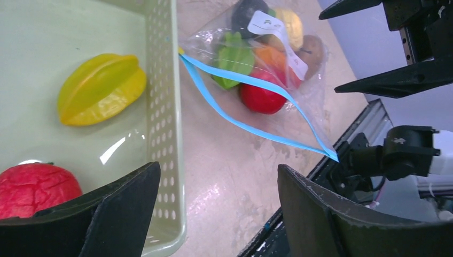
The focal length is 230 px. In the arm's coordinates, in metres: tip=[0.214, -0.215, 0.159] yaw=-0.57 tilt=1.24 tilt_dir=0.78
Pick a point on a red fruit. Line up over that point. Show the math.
Red fruit: at (38, 184)
Where the gripper would land: (179, 179)
Offset right in the picture ~ -0.098 m
Offset up in the picture ~ -0.010 m
Picture right, in the arm's axes = (cos(yaw), sin(yaw)) = (cos(-0.57), sin(-0.57)) = (0.842, -0.540)
Picture up, in the arm's axes = (-sin(yaw), cos(yaw)) = (0.540, 0.842)
Move = offset right * picture right + offset up * picture up = -0.098 * (0.842, -0.540) + (-0.010) * (0.540, 0.842) = (-0.088, 0.045) m
Goal = tip + move = (0.214, -0.215) + (-0.088, 0.045) = (0.126, -0.170) m
Length of the move = sqrt((-0.088)**2 + 0.045**2) = 0.099 m
Lined up already (within 0.02 m)? 0.099 >= 0.02, so no
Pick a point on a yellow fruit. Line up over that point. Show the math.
Yellow fruit: at (102, 87)
Where the gripper would land: (179, 179)
Offset right in the picture ~ -0.071 m
Offset up in the picture ~ 0.084 m
Picture right, in the arm's axes = (cos(yaw), sin(yaw)) = (cos(-0.57), sin(-0.57)) = (0.842, -0.540)
Picture up, in the arm's axes = (-sin(yaw), cos(yaw)) = (0.540, 0.842)
Move = offset right * picture right + offset up * picture up = -0.071 * (0.842, -0.540) + 0.084 * (0.540, 0.842) = (-0.014, 0.109) m
Goal = tip + move = (0.214, -0.215) + (-0.014, 0.109) = (0.200, -0.106) m
Length of the move = sqrt((-0.014)**2 + 0.109**2) = 0.110 m
Lined up already (within 0.02 m)? 0.110 >= 0.02, so no
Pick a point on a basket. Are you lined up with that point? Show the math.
Basket: at (57, 32)
Where the gripper would land: (179, 179)
Offset right in the picture ~ -0.123 m
Offset up in the picture ~ 0.154 m
Picture right, in the arm's axes = (cos(yaw), sin(yaw)) = (cos(-0.57), sin(-0.57)) = (0.842, -0.540)
Picture up, in the arm's axes = (-sin(yaw), cos(yaw)) = (0.540, 0.842)
Move = offset right * picture right + offset up * picture up = -0.123 * (0.842, -0.540) + 0.154 * (0.540, 0.842) = (-0.020, 0.196) m
Goal = tip + move = (0.214, -0.215) + (-0.020, 0.196) = (0.194, -0.019) m
Length of the move = sqrt((-0.020)**2 + 0.196**2) = 0.197 m
Lined up (within 0.02 m)? 0.197 >= 0.02, so no
